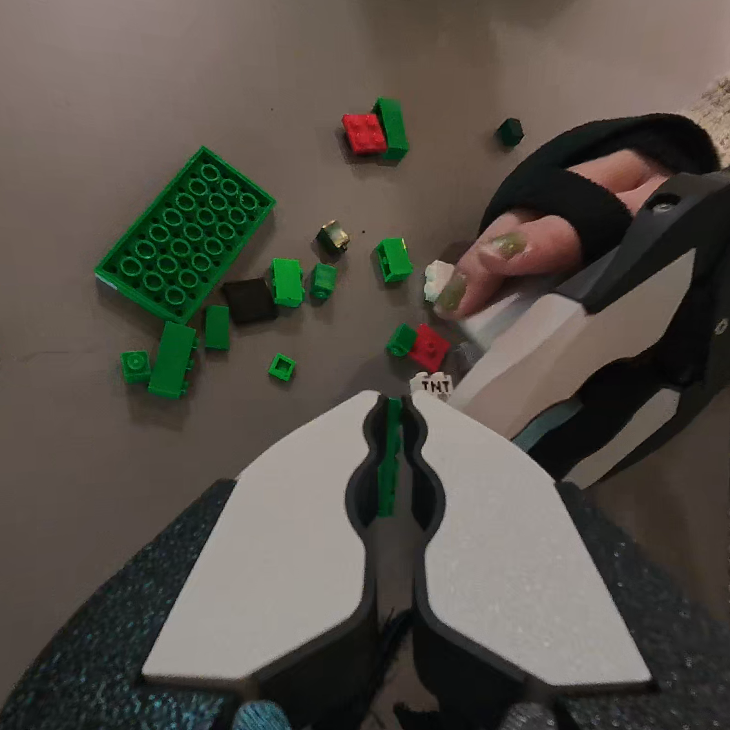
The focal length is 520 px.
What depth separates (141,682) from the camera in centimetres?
6.0

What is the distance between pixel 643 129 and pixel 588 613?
17.9cm

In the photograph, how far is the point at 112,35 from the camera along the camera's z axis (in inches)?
8.49

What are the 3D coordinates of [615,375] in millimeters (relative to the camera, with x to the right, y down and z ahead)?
(89, 5, 178)

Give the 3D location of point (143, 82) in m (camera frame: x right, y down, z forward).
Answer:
(-0.080, -0.102, 0.215)

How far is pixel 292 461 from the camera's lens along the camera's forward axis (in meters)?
0.10

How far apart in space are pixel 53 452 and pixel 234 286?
0.269 feet

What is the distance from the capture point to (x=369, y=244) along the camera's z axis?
0.23 m

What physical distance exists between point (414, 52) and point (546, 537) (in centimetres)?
26.4

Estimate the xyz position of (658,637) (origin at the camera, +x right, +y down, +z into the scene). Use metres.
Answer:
(0.039, 0.036, 0.062)

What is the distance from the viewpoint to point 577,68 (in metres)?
0.33

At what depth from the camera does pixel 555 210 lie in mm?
167

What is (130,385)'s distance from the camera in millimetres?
179

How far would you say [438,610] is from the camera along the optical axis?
0.220 ft

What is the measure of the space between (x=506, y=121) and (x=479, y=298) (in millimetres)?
150

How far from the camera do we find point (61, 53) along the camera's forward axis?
0.676 feet
